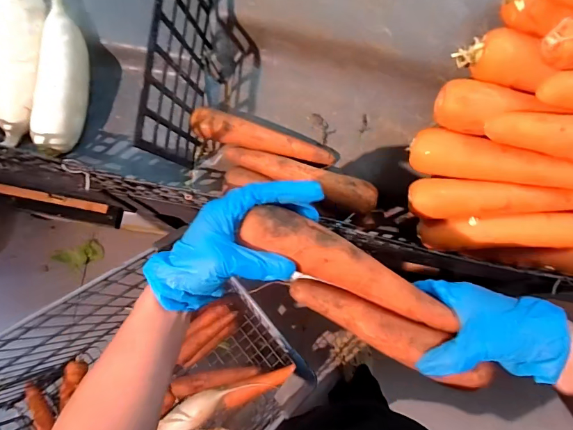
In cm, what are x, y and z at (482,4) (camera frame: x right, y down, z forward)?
(21.8, -23.2, 44.8)

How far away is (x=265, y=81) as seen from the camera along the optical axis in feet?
1.694

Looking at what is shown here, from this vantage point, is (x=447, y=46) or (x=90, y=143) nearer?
(x=447, y=46)

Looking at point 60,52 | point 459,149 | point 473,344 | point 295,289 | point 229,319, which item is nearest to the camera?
point 473,344

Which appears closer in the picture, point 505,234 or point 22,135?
point 505,234

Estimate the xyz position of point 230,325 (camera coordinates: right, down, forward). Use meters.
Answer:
(-0.126, 0.249, 0.851)

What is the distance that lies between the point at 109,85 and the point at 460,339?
588mm

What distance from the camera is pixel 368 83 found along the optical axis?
0.504m

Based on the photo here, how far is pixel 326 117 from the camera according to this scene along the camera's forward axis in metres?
0.518

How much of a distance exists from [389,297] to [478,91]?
242 millimetres

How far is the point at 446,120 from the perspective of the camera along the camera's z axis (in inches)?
16.82

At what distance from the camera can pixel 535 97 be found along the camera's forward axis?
1.296 ft

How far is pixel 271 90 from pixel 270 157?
0.292ft

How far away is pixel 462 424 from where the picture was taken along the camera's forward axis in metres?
1.299

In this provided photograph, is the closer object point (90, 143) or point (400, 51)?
point (400, 51)

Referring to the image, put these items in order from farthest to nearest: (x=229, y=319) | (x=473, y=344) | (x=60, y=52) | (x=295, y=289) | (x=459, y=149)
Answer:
(x=229, y=319)
(x=60, y=52)
(x=459, y=149)
(x=295, y=289)
(x=473, y=344)

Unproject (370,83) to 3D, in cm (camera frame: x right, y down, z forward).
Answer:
(10.6, -16.6, 50.4)

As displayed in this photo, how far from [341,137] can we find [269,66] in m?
0.131

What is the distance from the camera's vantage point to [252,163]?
508 mm

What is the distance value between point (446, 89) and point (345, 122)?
5.26 inches

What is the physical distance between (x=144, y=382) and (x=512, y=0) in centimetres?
50.3

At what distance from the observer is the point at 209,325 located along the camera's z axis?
2.729 ft

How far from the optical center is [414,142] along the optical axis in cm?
45.3
